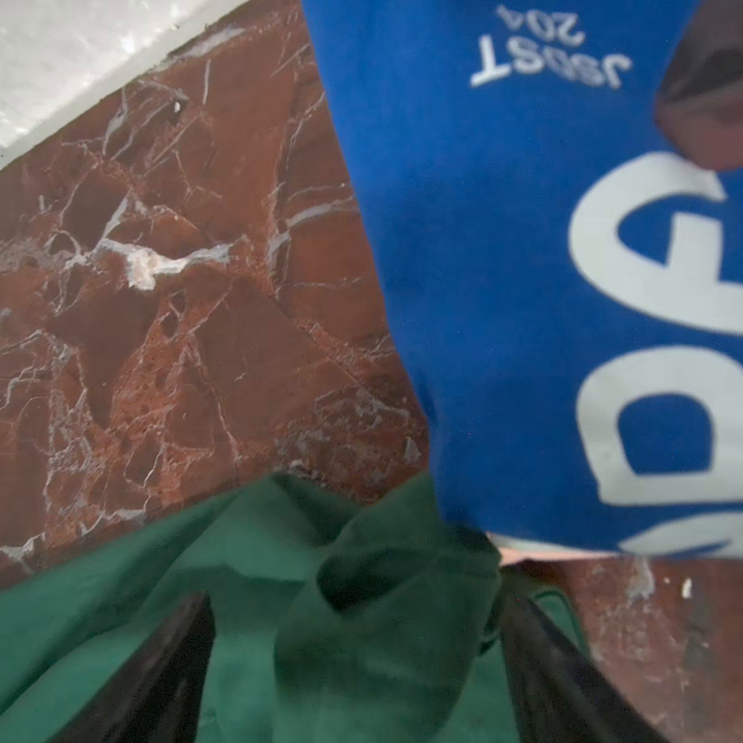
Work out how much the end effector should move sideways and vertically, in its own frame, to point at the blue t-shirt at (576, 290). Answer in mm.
right by 40 millimeters, up by 67 millimeters
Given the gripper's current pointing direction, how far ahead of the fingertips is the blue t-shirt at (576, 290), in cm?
0.8 centimeters
